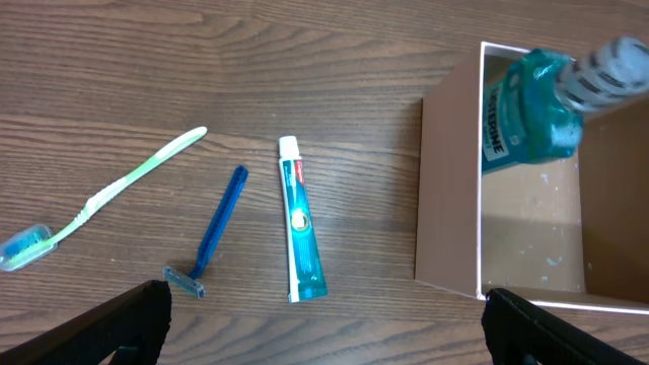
Query: Would a sideways shift to the camera's right take the gripper toward or away from the teal mouthwash bottle seen at <553, 89>?
Result: Toward.
Query: Is the strip of image to the left of the teal mouthwash bottle seen at <553, 89> narrower than the strip to its right?
Result: No.
